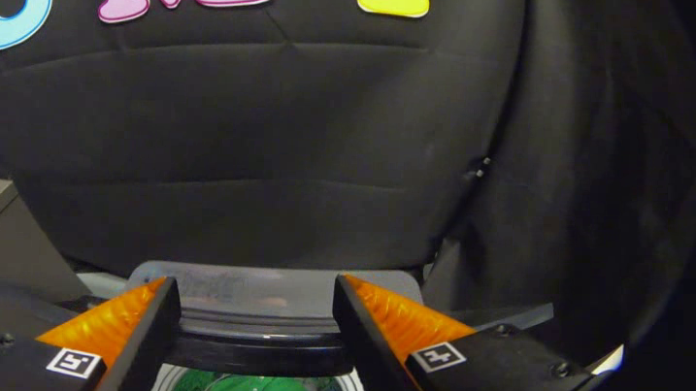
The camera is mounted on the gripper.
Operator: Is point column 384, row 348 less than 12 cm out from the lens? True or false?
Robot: true
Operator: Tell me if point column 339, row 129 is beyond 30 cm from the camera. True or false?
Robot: true
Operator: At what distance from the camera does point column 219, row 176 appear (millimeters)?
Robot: Its depth is about 683 mm.
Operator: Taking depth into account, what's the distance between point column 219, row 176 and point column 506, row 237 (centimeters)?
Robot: approx 77.7 cm
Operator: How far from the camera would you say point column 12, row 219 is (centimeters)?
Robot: Estimated at 16.6 cm.
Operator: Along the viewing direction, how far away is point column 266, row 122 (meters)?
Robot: 0.624 m or so.
